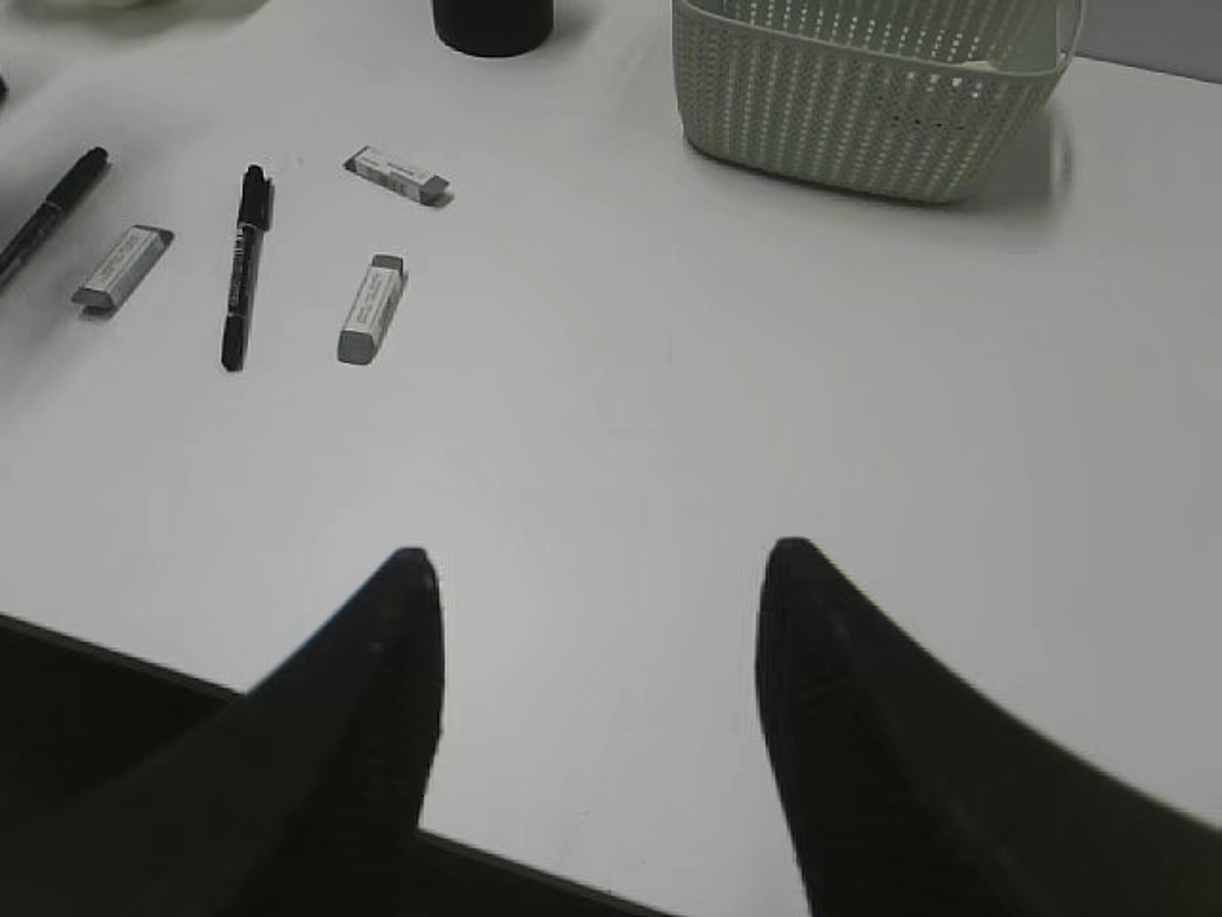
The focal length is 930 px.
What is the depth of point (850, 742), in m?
0.09
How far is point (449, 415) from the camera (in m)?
0.41
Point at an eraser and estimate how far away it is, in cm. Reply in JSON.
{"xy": [363, 335], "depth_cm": 42.6}
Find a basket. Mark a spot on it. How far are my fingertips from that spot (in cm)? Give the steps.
Where the fingertips would meet: pixel (606, 619), depth ≈ 12.1 cm
Basket: pixel (875, 96), depth ≈ 46.5 cm
Ahead = object depth - fingertip depth = 46.5 - 12.1 = 34.4 cm
Right of the fingertips ≈ 13.0 cm
Down from the fingertips ≈ -18.7 cm
Distance = √(ahead² + right² + down²) = √(34.4² + 13.0² + (-18.7)²) = 41.3 cm
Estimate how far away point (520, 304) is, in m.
0.46
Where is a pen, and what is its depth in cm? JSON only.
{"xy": [256, 190], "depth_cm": 48.6}
